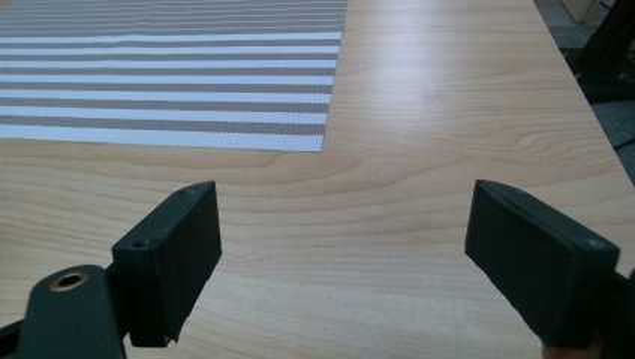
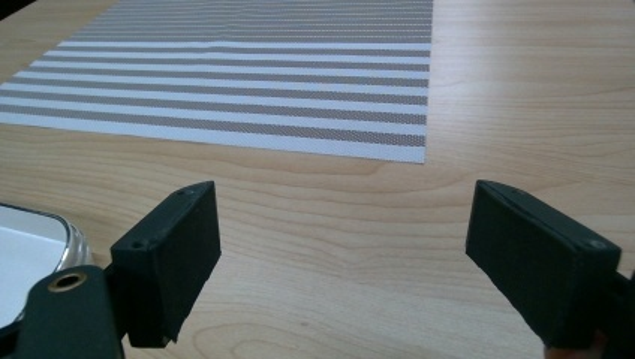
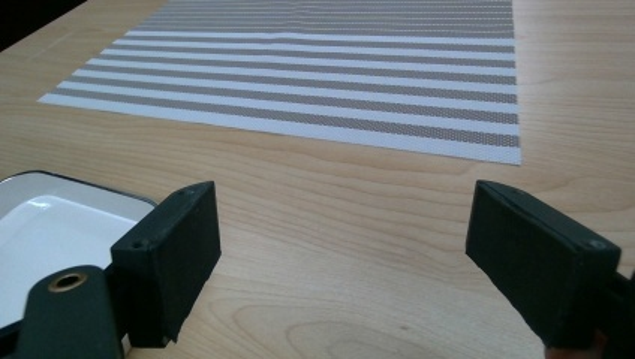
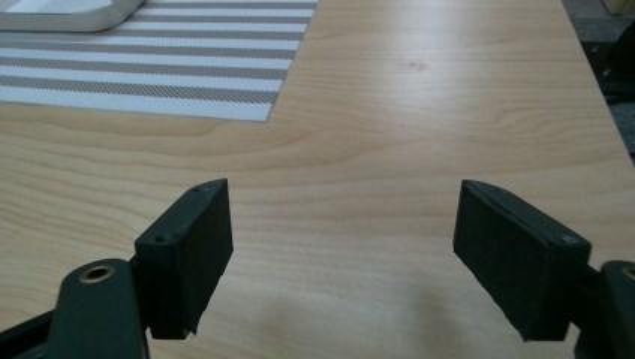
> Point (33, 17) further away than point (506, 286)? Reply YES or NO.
YES
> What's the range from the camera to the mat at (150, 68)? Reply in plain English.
The camera is 229 mm from the mat at (150, 68).
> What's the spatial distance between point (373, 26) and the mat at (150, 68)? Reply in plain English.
The distance is about 161 mm.
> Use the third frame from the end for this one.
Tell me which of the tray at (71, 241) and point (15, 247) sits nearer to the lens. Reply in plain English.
The tray at (71, 241), by the look of it.
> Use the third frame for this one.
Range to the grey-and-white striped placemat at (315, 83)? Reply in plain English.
Looks like 284 mm.
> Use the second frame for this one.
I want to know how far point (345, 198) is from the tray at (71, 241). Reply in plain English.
150 mm
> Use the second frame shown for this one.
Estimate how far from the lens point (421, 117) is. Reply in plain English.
Close to 240 mm.
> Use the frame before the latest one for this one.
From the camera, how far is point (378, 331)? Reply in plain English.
It's 150 mm away.
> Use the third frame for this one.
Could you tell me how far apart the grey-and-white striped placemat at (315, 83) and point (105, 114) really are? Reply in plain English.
Somewhere around 200 mm.
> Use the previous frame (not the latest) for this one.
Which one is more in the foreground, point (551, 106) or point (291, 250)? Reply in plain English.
The nearer one is point (291, 250).
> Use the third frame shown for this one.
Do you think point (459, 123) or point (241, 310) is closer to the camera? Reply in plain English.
point (241, 310)
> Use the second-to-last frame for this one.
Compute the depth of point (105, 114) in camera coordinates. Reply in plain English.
I'd estimate 304 mm.
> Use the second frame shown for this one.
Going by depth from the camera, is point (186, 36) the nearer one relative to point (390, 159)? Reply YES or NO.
NO
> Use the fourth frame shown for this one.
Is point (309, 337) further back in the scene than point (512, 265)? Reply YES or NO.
YES
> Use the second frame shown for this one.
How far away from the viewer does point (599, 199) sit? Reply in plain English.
Its depth is about 180 mm.
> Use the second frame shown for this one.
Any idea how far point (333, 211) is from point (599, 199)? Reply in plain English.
Roughly 149 mm.
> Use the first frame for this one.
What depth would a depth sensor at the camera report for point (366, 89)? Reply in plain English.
249 mm, roughly.
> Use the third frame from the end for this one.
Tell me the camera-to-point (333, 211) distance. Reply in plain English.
Approximately 197 mm.
